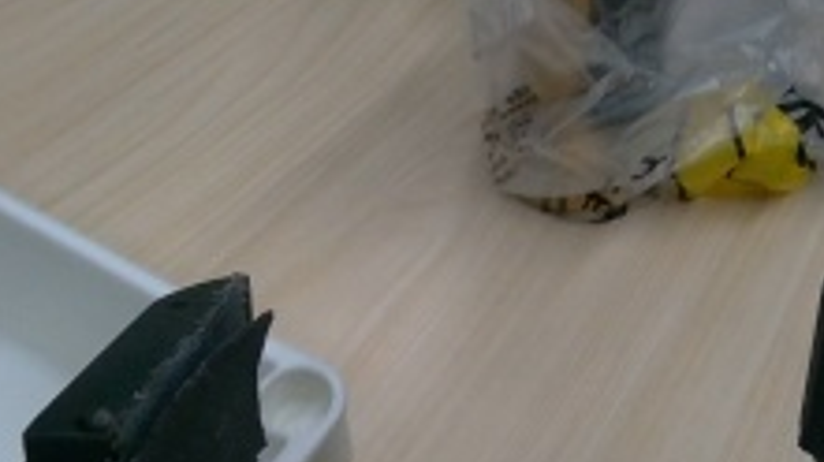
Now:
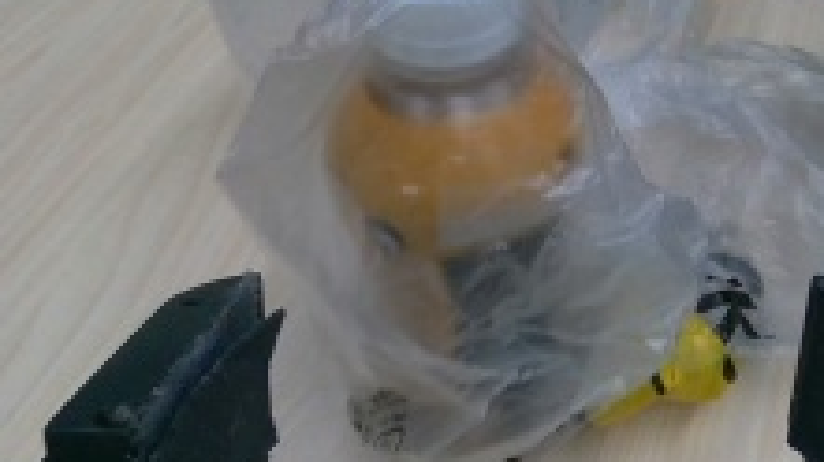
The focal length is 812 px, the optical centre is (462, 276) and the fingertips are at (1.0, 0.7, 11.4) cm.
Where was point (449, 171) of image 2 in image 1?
out of view
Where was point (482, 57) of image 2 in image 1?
out of view
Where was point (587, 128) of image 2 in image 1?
out of view
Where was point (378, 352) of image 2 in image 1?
[526, 36]
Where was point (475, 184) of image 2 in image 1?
out of view
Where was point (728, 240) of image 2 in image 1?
[812, 90]
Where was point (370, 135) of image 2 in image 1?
out of view
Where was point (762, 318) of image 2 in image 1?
out of view
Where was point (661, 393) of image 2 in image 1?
[741, 156]
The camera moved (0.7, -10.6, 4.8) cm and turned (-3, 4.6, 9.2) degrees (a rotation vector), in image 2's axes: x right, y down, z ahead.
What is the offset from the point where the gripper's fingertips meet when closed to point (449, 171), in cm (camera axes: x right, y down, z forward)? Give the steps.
Match in image 1: out of view, so can't triangulate
Depth ≈ 16.6 cm
Right of the camera = (x − centre x) × depth ÷ focal length = (449 − 462) × 16.6 ÷ 812 = -0.3 cm
Down from the camera = (y − centre y) × depth ÷ focal length = (171 − 276) × 16.6 ÷ 812 = -2.1 cm
Offset = (right, down, depth) − fingertips = (-0.3, -2.1, 16.6) − (1.0, 0.7, 11.4) = (-1.3, -2.8, 5.2) cm
If I closed now, would that point be between the fingertips? no
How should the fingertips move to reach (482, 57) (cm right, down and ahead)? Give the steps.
Match in image 1: out of view, so can't triangulate
Depth ≈ 15.6 cm
Right of the camera = (x − centre x) × depth ÷ focal length = (482 − 462) × 15.6 ÷ 812 = 0.4 cm
Down from the camera = (y − centre y) × depth ÷ focal length = (57 − 276) × 15.6 ÷ 812 = -4.2 cm
Offset = (right, down, depth) − fingertips = (0.4, -4.2, 15.6) − (1.0, 0.7, 11.4) = (-0.6, -4.9, 4.2) cm
If I closed now, would that point be between the fingertips? no
